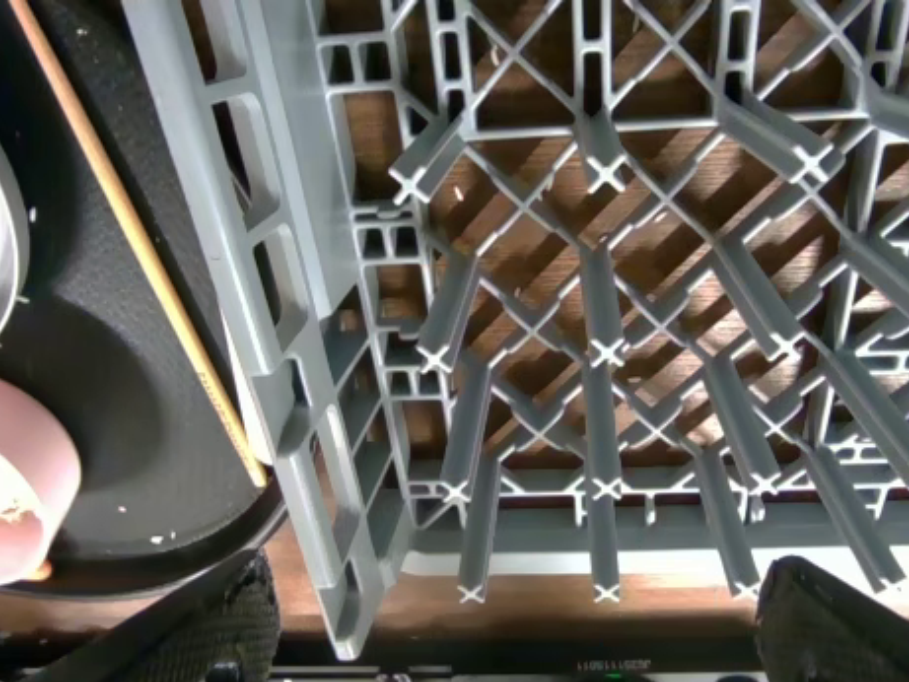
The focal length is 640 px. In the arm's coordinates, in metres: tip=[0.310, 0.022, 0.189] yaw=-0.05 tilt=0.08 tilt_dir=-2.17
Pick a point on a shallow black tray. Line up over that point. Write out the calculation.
Shallow black tray: pixel (87, 353)
Where the gripper would land: (539, 227)
Error right in the picture ≈ -0.222 m
Error up in the picture ≈ -0.072 m
Picture right, in the arm's axes = (cos(yaw), sin(yaw)) = (cos(-0.05), sin(-0.05)) = (0.999, -0.050)
Picture up, in the arm's axes = (-sin(yaw), cos(yaw)) = (0.050, 0.999)
Move = error right × picture right + error up × picture up = -0.222 × (0.999, -0.050) + (-0.072) × (0.050, 0.999) = (-0.225, -0.061) m
Target = tip + move = (0.310, 0.022) + (-0.225, -0.061) = (0.085, -0.039) m
Distance to move = √((-0.225)² + (-0.061)²) = 0.233 m
Already lined up (within 0.02 m)? 0.233 ≥ 0.02, so no
